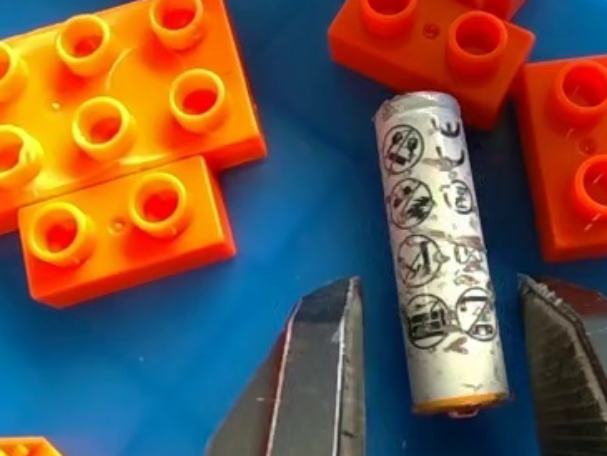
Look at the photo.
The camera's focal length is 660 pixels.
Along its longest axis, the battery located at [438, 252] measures 50 mm.
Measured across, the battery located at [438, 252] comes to 14 mm.
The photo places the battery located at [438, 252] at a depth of 100 mm.
